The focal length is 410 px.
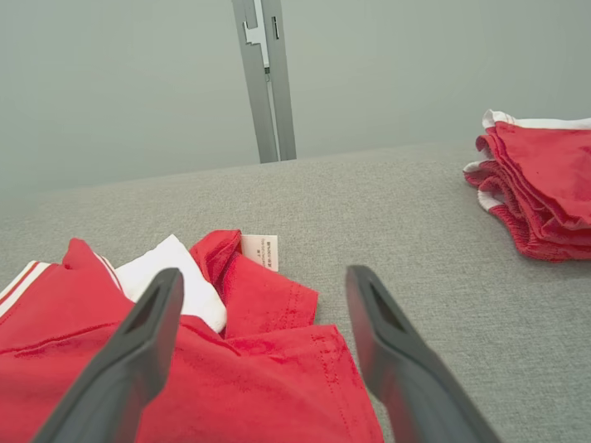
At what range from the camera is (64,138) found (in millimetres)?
795

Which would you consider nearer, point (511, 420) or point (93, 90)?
point (511, 420)

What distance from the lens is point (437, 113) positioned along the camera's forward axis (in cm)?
79.8

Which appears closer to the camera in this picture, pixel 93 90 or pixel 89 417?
pixel 89 417

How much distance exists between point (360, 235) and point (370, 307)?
0.247 m

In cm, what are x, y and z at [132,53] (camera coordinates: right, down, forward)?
(-29.4, -30.4, 72.8)

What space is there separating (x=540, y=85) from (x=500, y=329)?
2.231ft

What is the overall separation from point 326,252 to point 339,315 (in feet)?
0.221

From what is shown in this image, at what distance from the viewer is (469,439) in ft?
0.212

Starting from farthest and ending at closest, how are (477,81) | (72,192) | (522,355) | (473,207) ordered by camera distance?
(477,81) → (72,192) → (473,207) → (522,355)

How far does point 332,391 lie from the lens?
0.207 m

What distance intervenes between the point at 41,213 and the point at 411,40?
0.642 metres

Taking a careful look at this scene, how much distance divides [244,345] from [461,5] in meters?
0.706

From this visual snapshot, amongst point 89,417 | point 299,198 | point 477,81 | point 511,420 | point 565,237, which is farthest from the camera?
point 477,81

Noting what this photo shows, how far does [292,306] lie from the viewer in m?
0.254

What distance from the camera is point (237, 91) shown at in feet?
2.520

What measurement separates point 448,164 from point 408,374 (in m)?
0.402

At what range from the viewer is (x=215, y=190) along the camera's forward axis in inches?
17.81

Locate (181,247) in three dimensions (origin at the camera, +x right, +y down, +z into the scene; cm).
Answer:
(-9.1, 2.1, 32.0)

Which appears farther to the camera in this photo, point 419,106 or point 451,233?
point 419,106

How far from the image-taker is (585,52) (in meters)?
0.746

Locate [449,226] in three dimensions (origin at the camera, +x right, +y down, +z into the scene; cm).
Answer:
(12.1, 0.5, 33.9)

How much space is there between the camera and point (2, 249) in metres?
0.386
